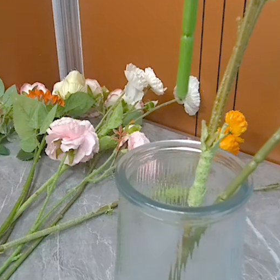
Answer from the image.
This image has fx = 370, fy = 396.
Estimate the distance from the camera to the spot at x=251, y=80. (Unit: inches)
24.3 inches
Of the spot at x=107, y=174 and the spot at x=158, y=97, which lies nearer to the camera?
The spot at x=107, y=174
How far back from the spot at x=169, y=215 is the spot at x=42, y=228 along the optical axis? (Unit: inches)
11.7 inches
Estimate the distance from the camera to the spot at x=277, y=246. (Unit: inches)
17.0 inches
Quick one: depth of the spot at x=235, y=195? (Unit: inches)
6.7 inches
